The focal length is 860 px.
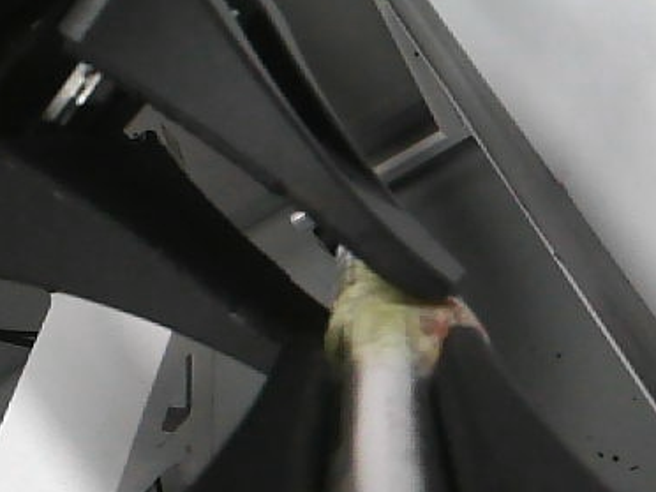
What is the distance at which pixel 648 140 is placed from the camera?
27.5 cm

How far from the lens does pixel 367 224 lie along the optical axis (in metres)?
0.13

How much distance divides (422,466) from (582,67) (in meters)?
0.24

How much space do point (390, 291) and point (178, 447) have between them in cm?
50.9

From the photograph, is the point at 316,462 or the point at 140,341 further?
the point at 140,341

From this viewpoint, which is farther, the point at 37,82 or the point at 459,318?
the point at 37,82

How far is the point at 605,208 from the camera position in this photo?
0.997ft

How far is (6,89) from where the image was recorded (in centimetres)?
15.4

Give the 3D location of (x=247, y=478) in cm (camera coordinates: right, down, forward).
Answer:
(-0.7, 2.1, 8.1)

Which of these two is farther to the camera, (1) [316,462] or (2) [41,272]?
(2) [41,272]

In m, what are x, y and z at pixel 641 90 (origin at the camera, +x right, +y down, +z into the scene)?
(0.102, -0.050, 0.274)

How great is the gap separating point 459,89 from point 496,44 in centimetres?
3.2

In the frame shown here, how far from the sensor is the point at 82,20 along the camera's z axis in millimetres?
138

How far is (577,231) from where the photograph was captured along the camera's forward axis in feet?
1.04

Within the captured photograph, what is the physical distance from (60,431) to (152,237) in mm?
485

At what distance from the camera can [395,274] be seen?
129 millimetres

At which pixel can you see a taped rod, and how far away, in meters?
[381, 466], 0.088 meters

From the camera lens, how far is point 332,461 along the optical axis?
0.09m
